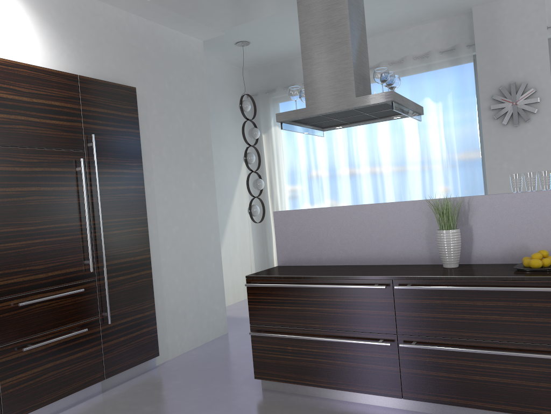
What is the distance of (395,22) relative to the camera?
19.7 ft

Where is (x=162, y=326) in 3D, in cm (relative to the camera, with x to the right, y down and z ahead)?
(-104, 110, 440)

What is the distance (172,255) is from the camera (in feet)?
15.0

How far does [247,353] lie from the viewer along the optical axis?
444 centimetres

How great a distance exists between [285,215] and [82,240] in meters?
1.59

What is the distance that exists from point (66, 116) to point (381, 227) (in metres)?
2.50

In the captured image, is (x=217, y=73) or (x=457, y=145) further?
(x=217, y=73)

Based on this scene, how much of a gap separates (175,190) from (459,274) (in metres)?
2.84

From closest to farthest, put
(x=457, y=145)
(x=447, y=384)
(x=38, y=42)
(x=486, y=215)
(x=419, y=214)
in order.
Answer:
1. (x=447, y=384)
2. (x=486, y=215)
3. (x=419, y=214)
4. (x=38, y=42)
5. (x=457, y=145)

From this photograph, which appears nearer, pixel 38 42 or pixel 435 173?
pixel 38 42

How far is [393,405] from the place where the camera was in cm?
304

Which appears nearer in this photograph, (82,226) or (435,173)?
(82,226)

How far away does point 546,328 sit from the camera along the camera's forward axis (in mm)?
2534

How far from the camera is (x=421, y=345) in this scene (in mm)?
2837

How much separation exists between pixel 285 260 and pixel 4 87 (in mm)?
2371

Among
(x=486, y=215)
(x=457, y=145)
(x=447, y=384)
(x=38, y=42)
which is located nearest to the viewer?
(x=447, y=384)

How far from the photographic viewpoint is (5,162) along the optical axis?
3.19 metres

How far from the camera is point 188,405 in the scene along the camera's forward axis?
3.36 meters

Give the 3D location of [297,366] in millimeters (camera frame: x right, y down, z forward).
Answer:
(155, 1111, 3322)

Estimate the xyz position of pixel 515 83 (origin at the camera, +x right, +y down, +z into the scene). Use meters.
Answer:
(2.77, -1.43, 5.51)

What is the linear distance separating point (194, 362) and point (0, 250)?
1.95 meters

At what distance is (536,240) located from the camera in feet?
9.70

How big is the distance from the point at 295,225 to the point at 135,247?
4.62 ft
